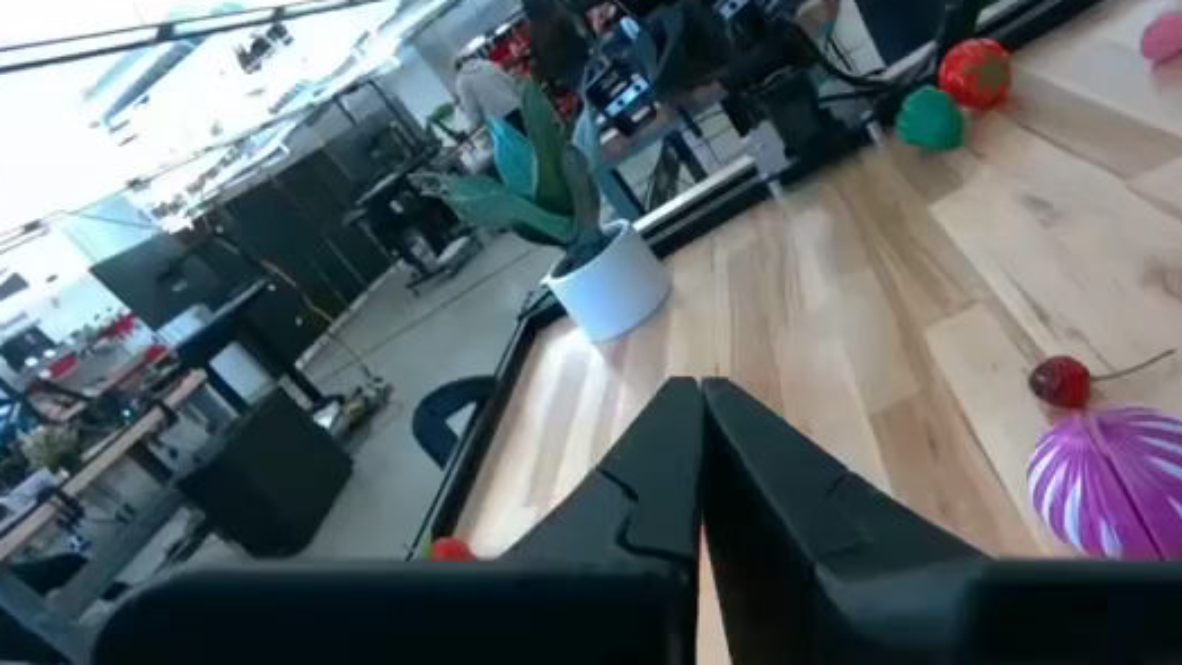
(1) Is the red toy fruit at (x=977, y=71) narrow enough to grasp if the fingers open to 20 mm?
Solution: No
(2) Measured from the camera, is the red toy fruit at (x=977, y=71) farther or closer than the magenta striped ball?
Solution: Farther
(3) Is the red toy fruit at (x=977, y=71) down or up from the magenta striped ball, going by the image?
Solution: Up
